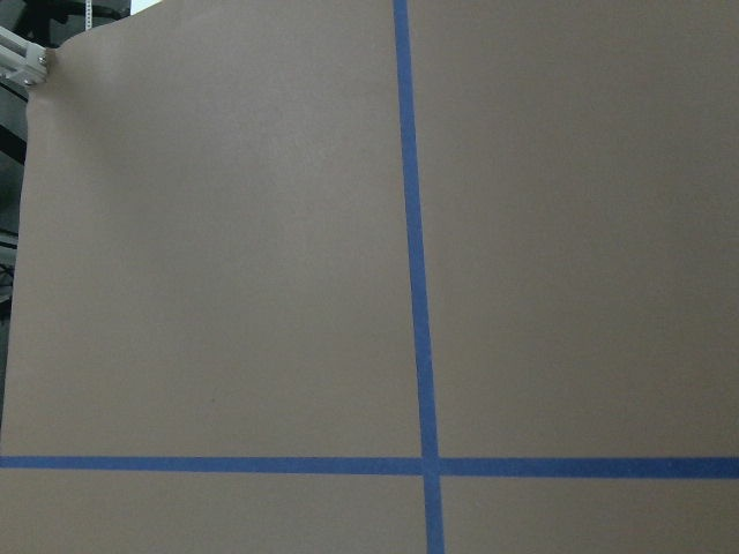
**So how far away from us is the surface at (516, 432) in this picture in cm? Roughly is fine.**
~29 cm

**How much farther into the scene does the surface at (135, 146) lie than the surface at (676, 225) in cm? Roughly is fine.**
~15 cm

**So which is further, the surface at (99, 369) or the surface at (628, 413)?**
The surface at (99, 369)

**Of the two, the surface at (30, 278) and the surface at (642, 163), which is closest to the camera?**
The surface at (642, 163)

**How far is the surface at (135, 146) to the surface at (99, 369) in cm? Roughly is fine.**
~18 cm

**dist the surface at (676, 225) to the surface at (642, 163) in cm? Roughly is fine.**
~4 cm

